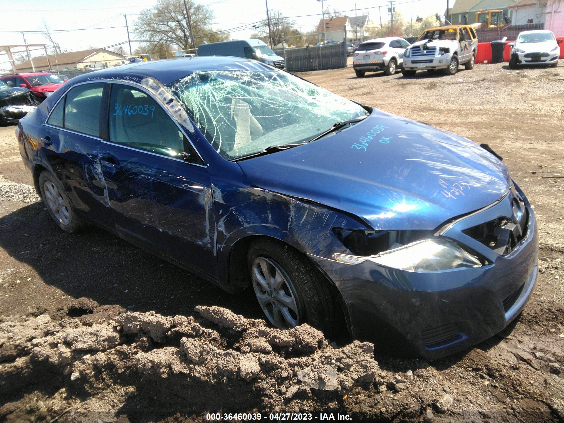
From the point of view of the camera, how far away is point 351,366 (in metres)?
2.09

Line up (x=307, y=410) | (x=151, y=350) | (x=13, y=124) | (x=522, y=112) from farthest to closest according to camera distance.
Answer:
1. (x=13, y=124)
2. (x=522, y=112)
3. (x=151, y=350)
4. (x=307, y=410)

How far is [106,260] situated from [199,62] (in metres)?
2.04

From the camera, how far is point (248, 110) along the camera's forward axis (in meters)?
3.20

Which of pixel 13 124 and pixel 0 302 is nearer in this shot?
pixel 0 302

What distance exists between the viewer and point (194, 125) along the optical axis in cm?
290

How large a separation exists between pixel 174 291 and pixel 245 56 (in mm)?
25994

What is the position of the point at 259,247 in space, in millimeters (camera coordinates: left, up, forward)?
(131, -212, 2535)

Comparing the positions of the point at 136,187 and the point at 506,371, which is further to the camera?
the point at 136,187

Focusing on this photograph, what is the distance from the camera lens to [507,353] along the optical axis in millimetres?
2383

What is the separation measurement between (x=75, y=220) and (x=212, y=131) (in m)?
2.33

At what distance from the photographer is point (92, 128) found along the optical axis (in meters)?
3.69

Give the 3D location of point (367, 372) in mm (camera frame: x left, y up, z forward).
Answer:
(-412, -772, 2062)

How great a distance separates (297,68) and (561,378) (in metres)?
35.2

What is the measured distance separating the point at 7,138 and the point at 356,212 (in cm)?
1323

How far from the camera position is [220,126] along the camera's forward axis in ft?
9.70

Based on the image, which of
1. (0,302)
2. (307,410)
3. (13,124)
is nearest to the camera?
(307,410)

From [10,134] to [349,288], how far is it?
1441cm

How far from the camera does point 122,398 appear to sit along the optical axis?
2.27 meters

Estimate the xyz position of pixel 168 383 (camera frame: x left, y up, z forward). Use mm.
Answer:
(578, -873, 2188)

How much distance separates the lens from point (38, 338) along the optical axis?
2641mm

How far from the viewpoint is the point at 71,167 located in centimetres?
389

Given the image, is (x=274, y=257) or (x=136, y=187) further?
(x=136, y=187)
